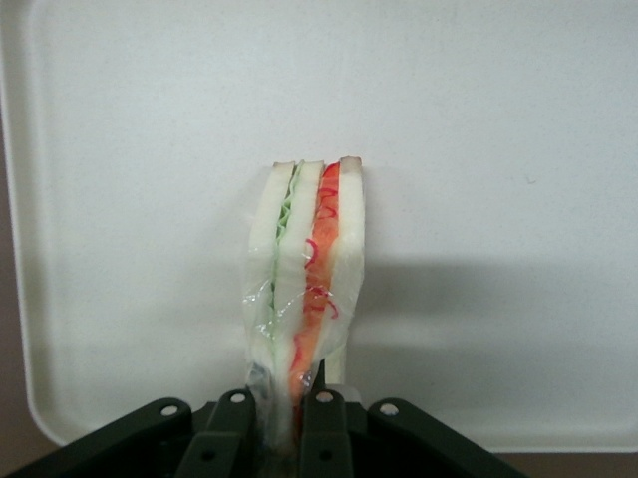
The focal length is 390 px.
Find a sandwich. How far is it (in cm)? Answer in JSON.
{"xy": [304, 280], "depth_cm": 14.8}
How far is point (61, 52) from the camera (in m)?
0.20
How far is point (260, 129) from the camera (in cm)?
20.8
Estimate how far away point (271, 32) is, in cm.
20.2
